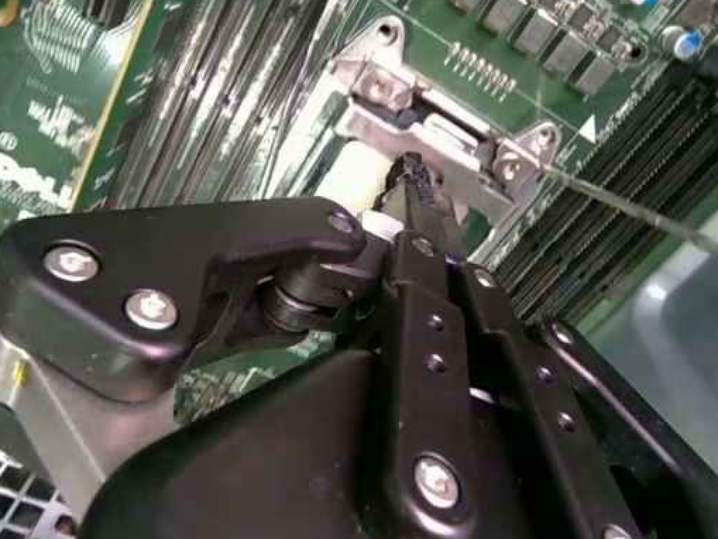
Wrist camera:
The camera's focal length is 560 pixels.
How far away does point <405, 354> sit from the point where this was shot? By my estimate, point <405, 354> is 8.4cm from the camera.
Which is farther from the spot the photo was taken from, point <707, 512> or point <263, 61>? Comparing point <263, 61> and point <707, 512>, the more distant object is point <263, 61>.
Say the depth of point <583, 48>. Seen from the camera, point <583, 48> lies at a depth of 14.5cm.
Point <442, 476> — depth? The estimated depth of point <442, 476> from the camera is 6.6cm.
